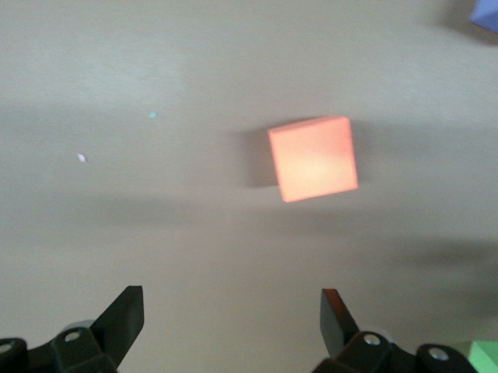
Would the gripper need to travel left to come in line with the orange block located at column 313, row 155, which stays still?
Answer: No.
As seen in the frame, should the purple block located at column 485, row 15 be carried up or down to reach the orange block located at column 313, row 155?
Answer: down
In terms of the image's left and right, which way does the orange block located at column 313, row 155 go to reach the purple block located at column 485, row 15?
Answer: right
